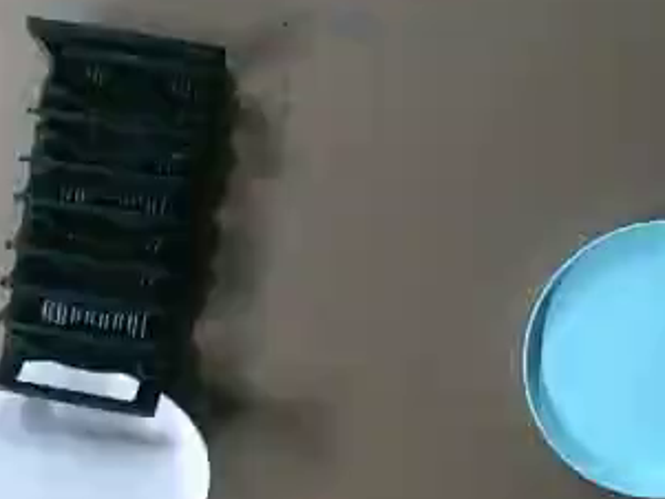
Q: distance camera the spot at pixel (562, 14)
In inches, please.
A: 23.3 in
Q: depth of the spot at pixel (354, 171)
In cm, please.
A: 58.2 cm
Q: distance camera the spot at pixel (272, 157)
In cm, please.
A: 57.4 cm
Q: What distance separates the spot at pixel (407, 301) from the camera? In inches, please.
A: 23.3 in
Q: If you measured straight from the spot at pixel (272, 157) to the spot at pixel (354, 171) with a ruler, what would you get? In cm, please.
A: 5.5 cm
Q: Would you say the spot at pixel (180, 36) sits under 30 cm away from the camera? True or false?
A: False
